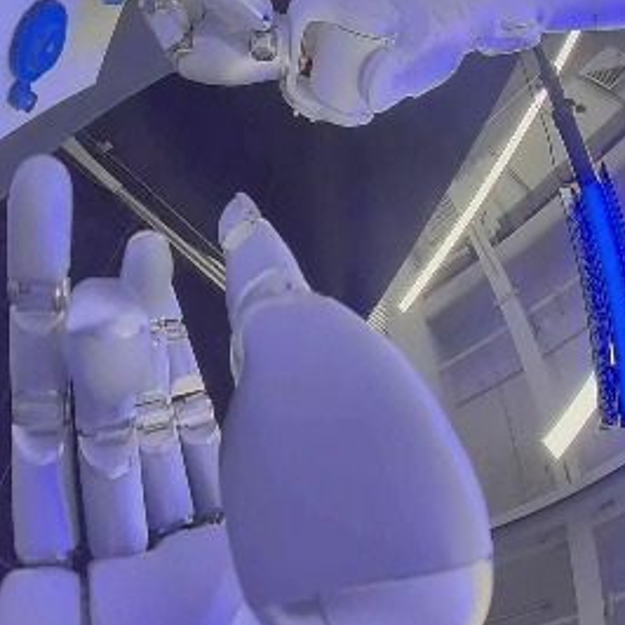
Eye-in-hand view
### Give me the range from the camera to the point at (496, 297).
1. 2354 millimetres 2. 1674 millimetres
1.

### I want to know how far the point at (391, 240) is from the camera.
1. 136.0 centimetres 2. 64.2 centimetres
1.

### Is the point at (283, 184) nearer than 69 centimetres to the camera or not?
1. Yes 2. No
2.

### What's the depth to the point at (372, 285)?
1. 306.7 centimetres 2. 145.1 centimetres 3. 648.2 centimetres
2.

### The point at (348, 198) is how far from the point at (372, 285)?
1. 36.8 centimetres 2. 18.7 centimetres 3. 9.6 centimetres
1.

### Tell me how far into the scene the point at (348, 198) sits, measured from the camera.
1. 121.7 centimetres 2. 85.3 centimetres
1.

